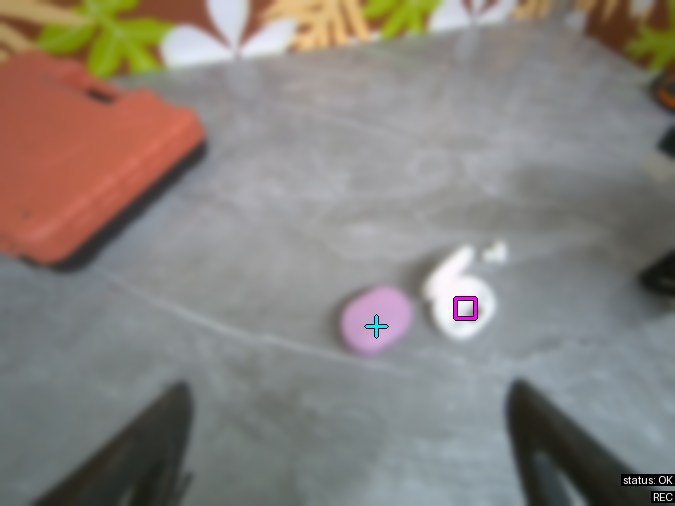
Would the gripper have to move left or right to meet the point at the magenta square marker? right
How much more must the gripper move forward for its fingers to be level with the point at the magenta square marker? 0.144 m
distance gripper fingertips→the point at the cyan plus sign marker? 0.154 m
